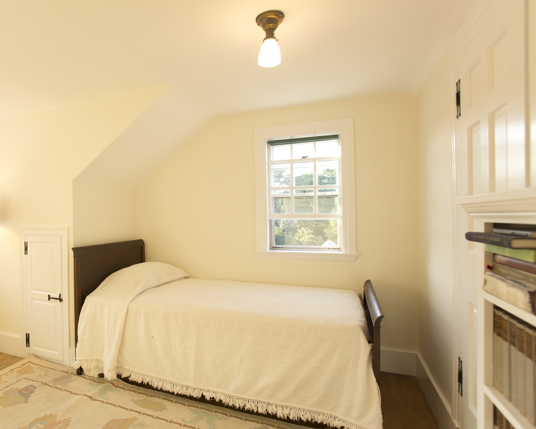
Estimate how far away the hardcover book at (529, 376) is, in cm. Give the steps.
Edges: (529, 327), (531, 422)
Physical size ≈ 24.1 cm
Size in pixels = √((531 - 529)² + (422 - 327)²) = 95 px
Focal length ≈ 260 px
Depth = focal length · physical size / size in pixels = 260 · 24.1 / 95 = 66.0 cm
